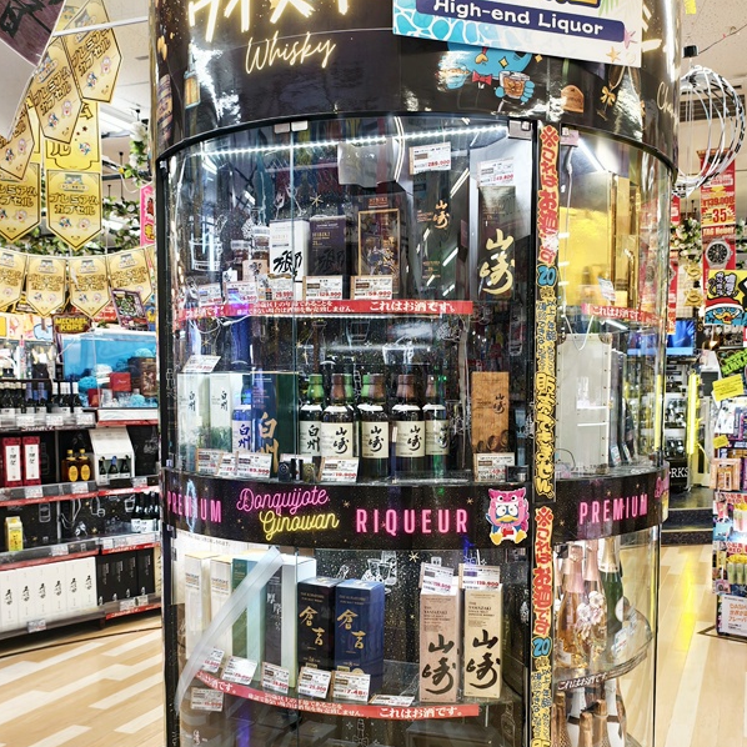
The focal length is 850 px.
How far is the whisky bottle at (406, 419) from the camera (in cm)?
218.9
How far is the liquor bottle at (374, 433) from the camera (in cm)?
230.5
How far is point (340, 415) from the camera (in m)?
2.140
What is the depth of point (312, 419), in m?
2.332
